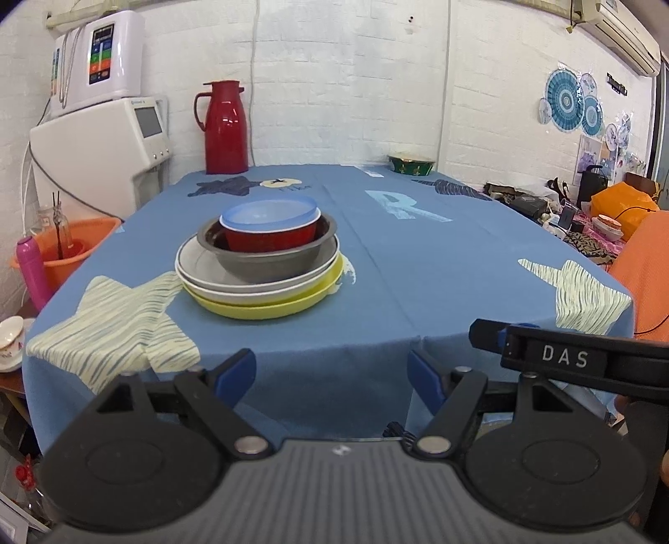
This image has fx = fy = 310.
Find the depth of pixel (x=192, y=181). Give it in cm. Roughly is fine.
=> roughly 76 cm
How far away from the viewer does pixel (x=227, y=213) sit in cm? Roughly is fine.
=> roughly 31 cm
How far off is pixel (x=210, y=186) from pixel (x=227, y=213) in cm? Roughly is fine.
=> roughly 47 cm
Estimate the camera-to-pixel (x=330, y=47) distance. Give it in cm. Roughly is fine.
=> roughly 80 cm
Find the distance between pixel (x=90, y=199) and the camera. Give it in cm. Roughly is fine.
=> roughly 65 cm
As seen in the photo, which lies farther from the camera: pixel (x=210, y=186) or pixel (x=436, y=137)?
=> pixel (x=436, y=137)
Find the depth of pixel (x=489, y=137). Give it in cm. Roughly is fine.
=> roughly 105 cm
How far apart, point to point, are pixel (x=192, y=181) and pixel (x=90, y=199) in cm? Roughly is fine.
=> roughly 33 cm
